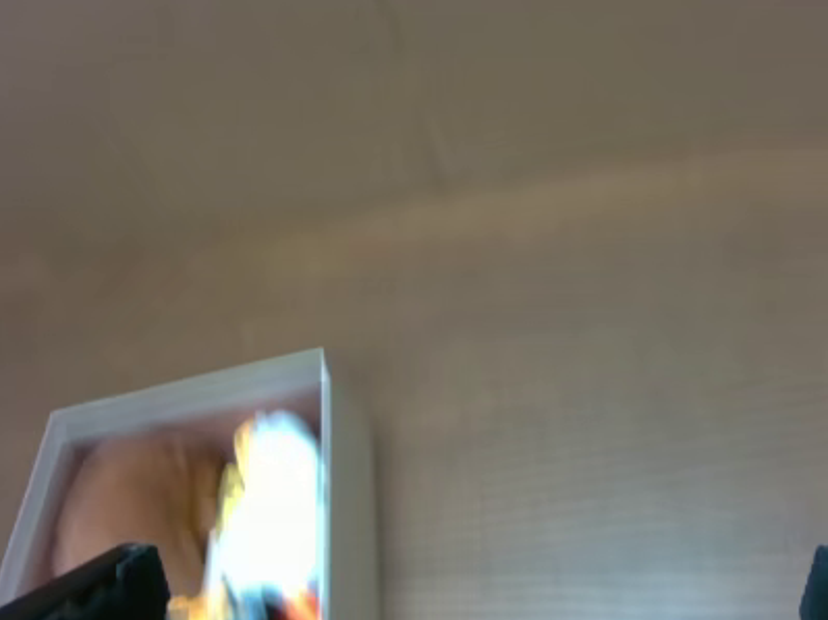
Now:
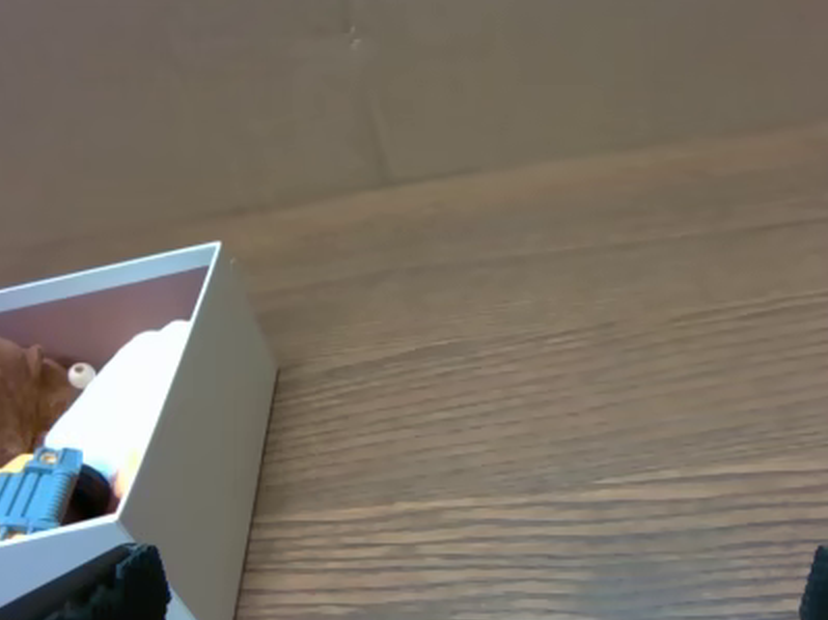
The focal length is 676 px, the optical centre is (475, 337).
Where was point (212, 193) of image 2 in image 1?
[271, 198]
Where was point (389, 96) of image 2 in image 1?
[439, 109]
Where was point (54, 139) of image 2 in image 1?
[117, 159]
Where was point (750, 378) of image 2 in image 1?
[782, 463]
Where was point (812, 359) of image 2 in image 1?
out of view
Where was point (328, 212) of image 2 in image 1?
[386, 221]
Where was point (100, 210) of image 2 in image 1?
[167, 215]
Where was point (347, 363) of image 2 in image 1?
[432, 422]
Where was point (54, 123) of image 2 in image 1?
[115, 146]
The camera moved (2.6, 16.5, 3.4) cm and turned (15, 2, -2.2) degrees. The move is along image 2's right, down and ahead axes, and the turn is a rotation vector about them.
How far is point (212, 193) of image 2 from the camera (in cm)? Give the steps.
In image 1: (271, 198)
Lens distortion: small
Without the rotation = (271, 198) rotated by (-15, -2, 2.2) degrees = (251, 368)
Disparity in y = 368 - 193 = 175 px
Pixels from centre = 368 - 337 = 31 px
Depth = (focal length * move down - pixels from centre * move ahead) / disparity = (676 * 16.5 - 31 * 3.4) / 175 = (11154 - 105.4) / 175 = 11048.6 / 175 = 63.1 cm
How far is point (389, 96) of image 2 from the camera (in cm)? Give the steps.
In image 1: (439, 109)
Lens distortion: small
Without the rotation = (439, 109) rotated by (-15, -2, 2.2) degrees = (423, 292)
Disparity in y = 292 - 96 = 196 px
Pixels from centre = 292 - 337 = -45 px
Depth = (focal length * move down - pixels from centre * move ahead) / disparity = (676 * 16.5 - (-45) * 3.4) / 196 = (11154 - (-153)) / 196 = 11307 / 196 = 57.7 cm
